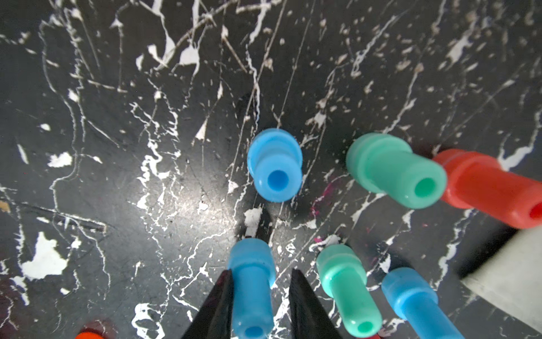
Input: Figure out the distance from the fingertips to the blue stamp at (252, 282). Use cm. Roughly is fine.
Output: 1 centimeter from the fingertips.
